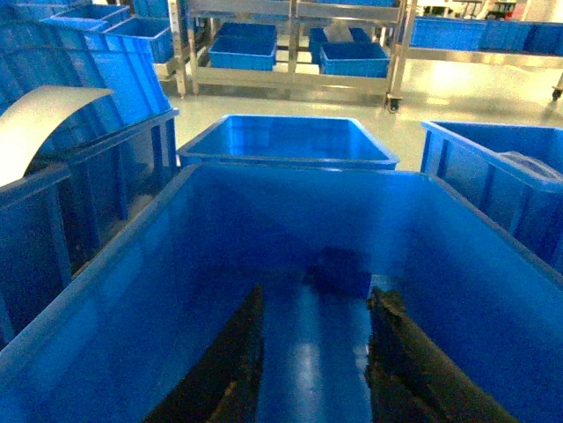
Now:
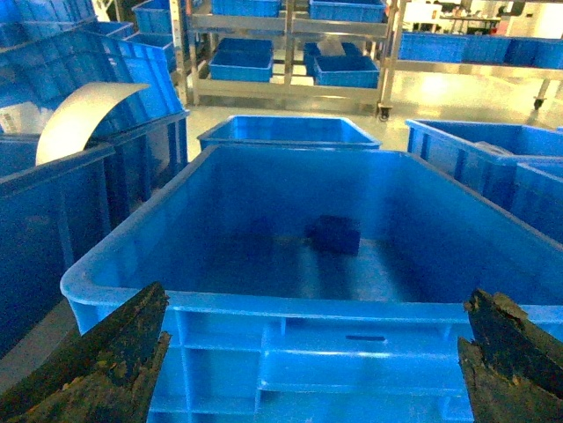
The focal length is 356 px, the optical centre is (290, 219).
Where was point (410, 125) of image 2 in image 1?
[427, 128]
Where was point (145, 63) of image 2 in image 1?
[122, 56]
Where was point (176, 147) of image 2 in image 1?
[162, 151]
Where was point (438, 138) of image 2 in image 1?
[461, 147]
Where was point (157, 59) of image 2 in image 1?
[138, 51]
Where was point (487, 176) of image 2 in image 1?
[526, 202]
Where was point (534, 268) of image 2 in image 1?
out of view
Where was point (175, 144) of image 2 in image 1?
[160, 149]
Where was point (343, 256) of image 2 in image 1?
[349, 299]
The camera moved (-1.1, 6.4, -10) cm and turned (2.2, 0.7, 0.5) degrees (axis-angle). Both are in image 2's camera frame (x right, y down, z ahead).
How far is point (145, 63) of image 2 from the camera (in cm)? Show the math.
In image 1: (122, 56)
Lens distortion: small
Corrected for the turn = (122, 56) rotated by (-2.2, -0.7, -0.5) degrees = (118, 73)
Shift in x = 118 − 145 = -27 px
Pixels from centre = 118 − 290 = -172 px
Depth = (focal length × move right − pixels from centre × move ahead) / shift = (356 × (-1.1) − (-172) × (-10)) / (-27) = (-391.6 − 1720) / (-27) = -2111.6 / (-27) = 78.2 cm
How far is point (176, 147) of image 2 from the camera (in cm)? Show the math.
In image 1: (162, 151)
Lens distortion: small
Corrected for the turn = (162, 151) rotated by (-2.2, -0.7, -0.5) degrees = (157, 166)
Shift in x = 157 − 176 = -19 px
Pixels from centre = 157 − 290 = -133 px
Depth = (focal length × move right − pixels from centre × move ahead) / shift = (356 × (-1.1) − (-133) × (-10)) / (-19) = (-391.6 − 1330) / (-19) = -1721.6 / (-19) = 90.6 cm
